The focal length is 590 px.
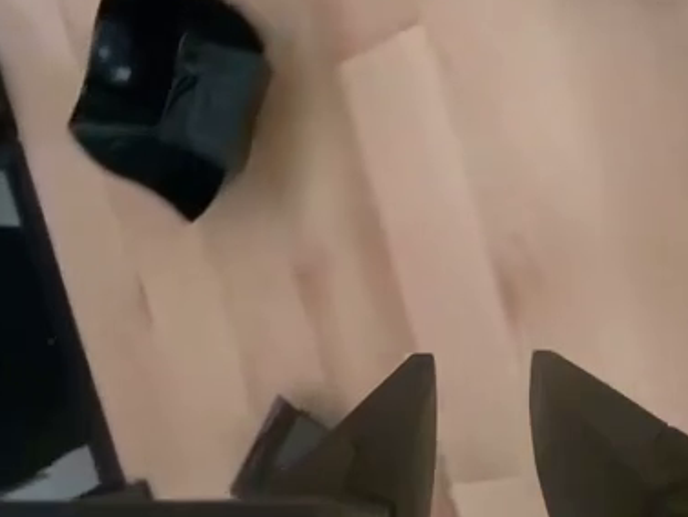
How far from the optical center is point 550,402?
0.280 feet

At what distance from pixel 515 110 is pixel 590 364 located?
4.18 inches

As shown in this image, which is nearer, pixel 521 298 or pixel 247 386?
pixel 521 298

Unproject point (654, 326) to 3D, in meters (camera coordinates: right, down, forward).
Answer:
(0.121, 0.026, 0.215)

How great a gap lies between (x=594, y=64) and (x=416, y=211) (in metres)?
0.092

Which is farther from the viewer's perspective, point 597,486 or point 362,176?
point 362,176

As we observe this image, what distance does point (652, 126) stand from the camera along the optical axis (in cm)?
20.2

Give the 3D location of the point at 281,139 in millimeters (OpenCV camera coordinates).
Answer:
(-27, -54, 281)

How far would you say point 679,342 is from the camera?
211 millimetres

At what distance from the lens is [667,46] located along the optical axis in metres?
0.197

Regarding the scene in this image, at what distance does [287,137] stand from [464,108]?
8.6cm

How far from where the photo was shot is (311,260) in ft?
0.922

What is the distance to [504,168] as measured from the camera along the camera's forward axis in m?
0.233

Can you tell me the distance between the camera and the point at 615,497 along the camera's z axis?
0.064 meters

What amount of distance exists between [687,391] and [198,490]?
0.253 meters

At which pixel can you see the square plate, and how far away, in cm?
(172, 108), 26.5 cm

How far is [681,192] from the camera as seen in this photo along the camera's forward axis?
0.658 feet

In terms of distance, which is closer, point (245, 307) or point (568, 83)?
point (568, 83)
